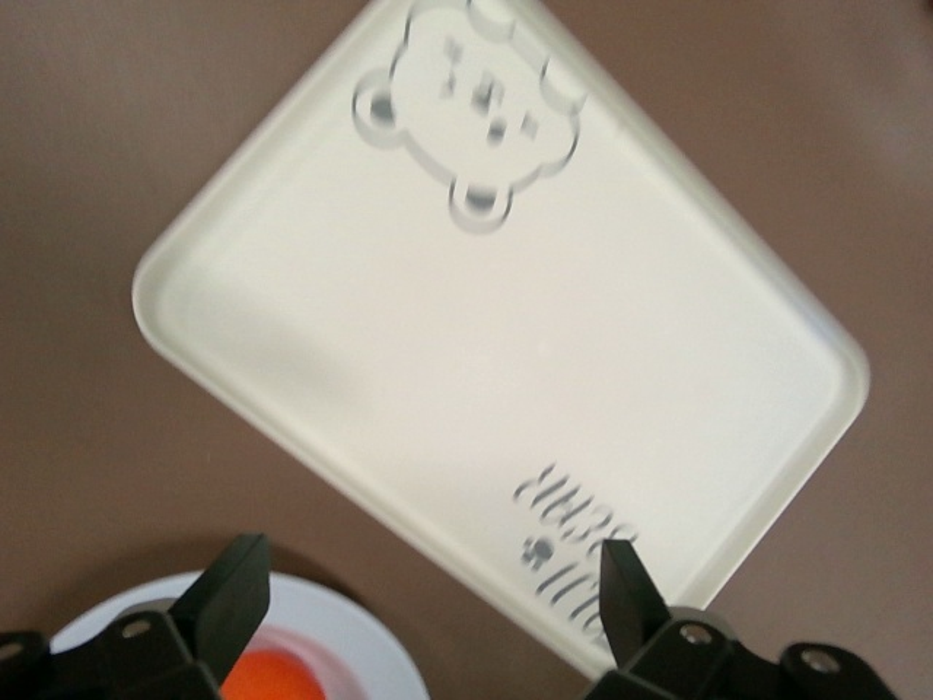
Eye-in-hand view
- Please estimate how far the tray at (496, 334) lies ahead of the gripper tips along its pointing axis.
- 16.2 cm
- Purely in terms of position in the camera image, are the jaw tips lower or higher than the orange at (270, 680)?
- higher
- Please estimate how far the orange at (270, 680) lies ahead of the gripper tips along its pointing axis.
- 12.8 cm
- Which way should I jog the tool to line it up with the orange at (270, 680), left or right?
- left
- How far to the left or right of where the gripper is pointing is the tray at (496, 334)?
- right 2.4 cm
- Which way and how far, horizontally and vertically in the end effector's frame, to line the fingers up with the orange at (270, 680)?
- left 9.8 cm / down 12.4 cm
